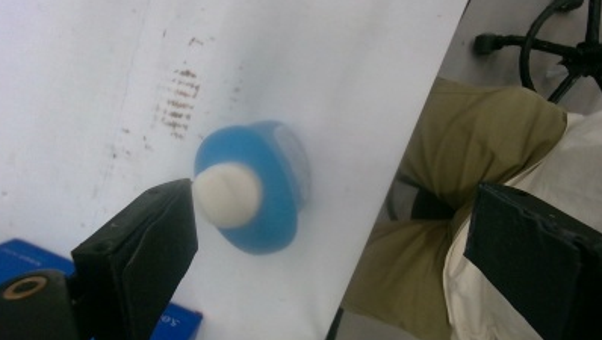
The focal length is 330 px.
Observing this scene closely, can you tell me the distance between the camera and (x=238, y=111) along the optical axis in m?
0.345

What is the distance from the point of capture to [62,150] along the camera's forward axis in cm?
36.7

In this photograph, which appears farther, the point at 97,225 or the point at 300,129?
the point at 97,225

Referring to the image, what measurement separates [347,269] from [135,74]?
310mm

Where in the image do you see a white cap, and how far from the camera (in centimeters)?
(227,195), 15.5 centimeters

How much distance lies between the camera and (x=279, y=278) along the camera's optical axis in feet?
1.206

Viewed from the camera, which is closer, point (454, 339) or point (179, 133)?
point (179, 133)

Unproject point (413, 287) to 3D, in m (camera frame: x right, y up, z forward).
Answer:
(0.164, -0.171, 0.475)

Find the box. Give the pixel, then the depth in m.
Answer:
[6, 256], 0.351 m

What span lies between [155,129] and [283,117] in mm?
141

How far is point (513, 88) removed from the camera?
445 mm

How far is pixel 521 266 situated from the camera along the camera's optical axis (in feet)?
0.254

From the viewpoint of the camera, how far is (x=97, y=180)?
368mm

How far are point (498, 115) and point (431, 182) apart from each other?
12.8 centimetres

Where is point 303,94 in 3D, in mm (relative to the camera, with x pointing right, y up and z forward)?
(2, 77, 337)

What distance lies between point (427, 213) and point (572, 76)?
1.966 feet

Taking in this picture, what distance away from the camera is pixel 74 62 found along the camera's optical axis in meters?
0.351

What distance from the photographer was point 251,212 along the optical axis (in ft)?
0.535

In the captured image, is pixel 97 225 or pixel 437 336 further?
pixel 437 336
